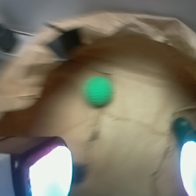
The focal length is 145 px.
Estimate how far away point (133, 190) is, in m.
0.19
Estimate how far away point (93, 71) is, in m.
0.23
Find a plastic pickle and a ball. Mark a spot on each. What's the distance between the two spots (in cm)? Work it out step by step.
Plastic pickle: pixel (181, 125), depth: about 20.0 cm
Ball: pixel (98, 91), depth: about 19.1 cm
Offset across the image: about 12.5 cm
Depth offset = 20.0 - 19.1 = 0.9 cm
Straight-line distance = sqrt(offset across the image^2 + depth offset^2) = sqrt(12.5^2 + 0.9^2) = 12.5 cm
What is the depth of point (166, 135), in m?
0.21
